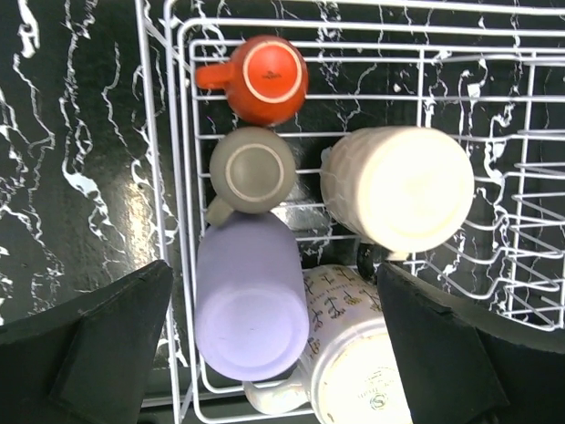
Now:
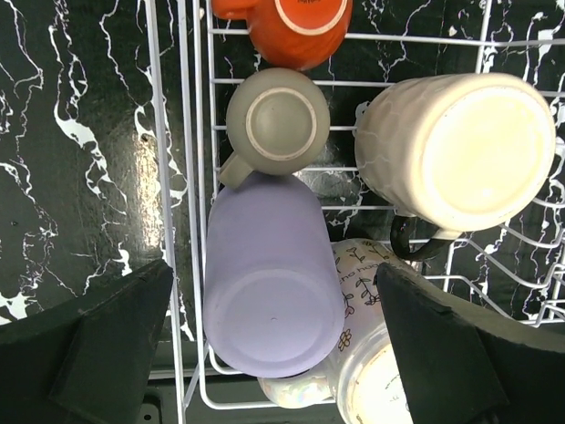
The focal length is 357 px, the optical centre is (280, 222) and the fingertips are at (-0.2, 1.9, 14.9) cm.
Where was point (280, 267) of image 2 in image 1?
[255, 287]
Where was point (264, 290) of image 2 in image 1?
[243, 306]
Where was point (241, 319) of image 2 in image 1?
[226, 331]
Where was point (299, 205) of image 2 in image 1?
[274, 238]
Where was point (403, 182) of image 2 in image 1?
[356, 215]
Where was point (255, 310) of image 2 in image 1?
[237, 323]
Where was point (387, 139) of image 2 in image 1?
[343, 180]
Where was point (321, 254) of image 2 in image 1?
[289, 276]
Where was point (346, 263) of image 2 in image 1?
[318, 286]
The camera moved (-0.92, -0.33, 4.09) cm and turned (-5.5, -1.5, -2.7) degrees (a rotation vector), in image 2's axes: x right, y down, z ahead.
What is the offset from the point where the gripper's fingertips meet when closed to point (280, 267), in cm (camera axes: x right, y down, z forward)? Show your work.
Match in image 1: (255, 287)
Lens distortion: small
Corrected for the turn = (255, 287) rotated by (5.5, 1.5, 2.7) degrees = (262, 251)
Disparity in x = 262 - 280 = -18 px
Pixels from centre = 262 - 280 = -18 px
Depth = (focal length × move right - pixels from centre × move ahead) / disparity = (357 × (-0.92) - (-18) × 4.09) / (-18) = (-328.44 - (-73.62)) / (-18) = -254.82 / (-18) = 14.2 cm
Right of the camera = (x - centre x) × depth / focal length = (280 - 280) × 14.2 / 357 = 0.0 cm
Down from the camera = (y - centre y) × depth / focal length = (267 - 222) × 14.2 / 357 = 1.8 cm
From the fingertips = (right, down, depth) - fingertips = (0.0, 1.8, 14.2) - (-0.2, 1.9, 14.9) = (0.2, -0.1, -0.7) cm
Would the fingertips close on that exact spot? yes
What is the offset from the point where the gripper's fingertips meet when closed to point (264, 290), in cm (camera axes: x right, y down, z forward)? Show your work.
Match in image 1: (243, 306)
Lens distortion: small
Corrected for the turn = (243, 306) rotated by (5.5, 1.5, 2.7) degrees = (250, 269)
Disparity in y = 269 - 290 = -21 px
Pixels from centre = 269 - 222 = 47 px
Depth = (focal length × move down - pixels from centre × move ahead) / disparity = (357 × (-0.33) - 47 × 4.09) / (-21) = (-117.81 - 192.23) / (-21) = -310.04 / (-21) = 14.8 cm
Right of the camera = (x - centre x) × depth / focal length = (264 - 280) × 14.8 / 357 = -0.7 cm
Down from the camera = (y - centre y) × depth / focal length = (290 - 222) × 14.8 / 357 = 2.8 cm
From the fingertips = (right, down, depth) - fingertips = (-0.7, 2.8, 14.8) - (-0.2, 1.9, 14.9) = (-0.5, 0.9, -0.1) cm
Would the fingertips close on that exact spot? yes
